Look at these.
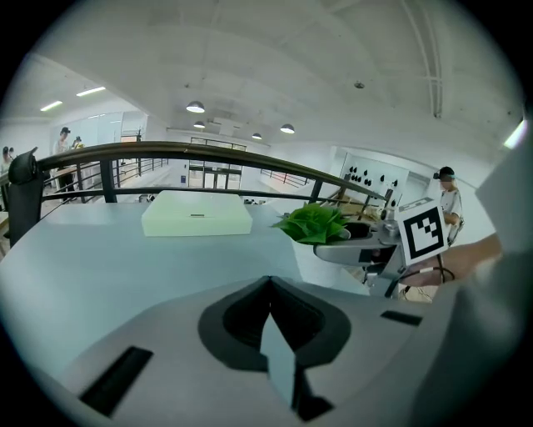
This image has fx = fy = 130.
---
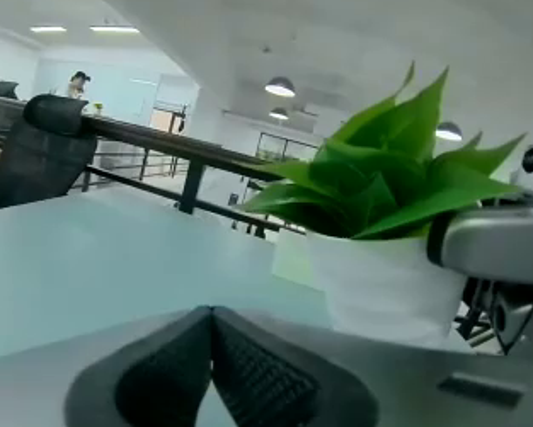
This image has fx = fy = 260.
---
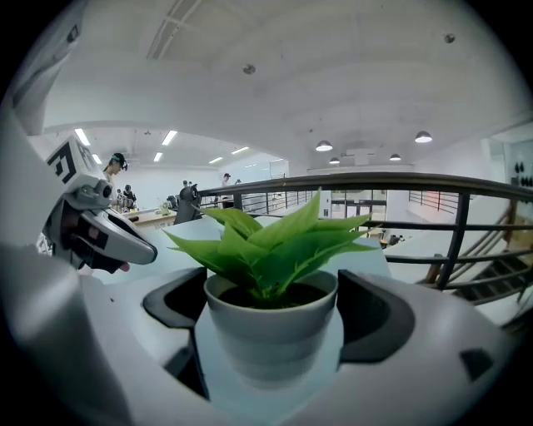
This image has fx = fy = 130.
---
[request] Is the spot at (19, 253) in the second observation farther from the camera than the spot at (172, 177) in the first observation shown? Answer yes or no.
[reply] No.
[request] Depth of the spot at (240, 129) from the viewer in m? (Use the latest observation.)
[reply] About 2.80 m.
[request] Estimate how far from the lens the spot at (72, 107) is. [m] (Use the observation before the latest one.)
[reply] About 0.77 m.
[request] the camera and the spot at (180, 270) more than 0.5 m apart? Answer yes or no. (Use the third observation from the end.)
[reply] No.
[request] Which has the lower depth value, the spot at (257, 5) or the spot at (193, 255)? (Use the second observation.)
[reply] The spot at (193, 255).
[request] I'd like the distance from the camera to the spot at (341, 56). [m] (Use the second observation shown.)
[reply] About 4.66 m.
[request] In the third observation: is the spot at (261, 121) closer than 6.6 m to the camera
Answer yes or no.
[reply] Yes.
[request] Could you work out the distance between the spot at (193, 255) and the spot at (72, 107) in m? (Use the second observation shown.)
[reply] About 0.79 m.
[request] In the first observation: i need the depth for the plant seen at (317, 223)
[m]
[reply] About 0.19 m.
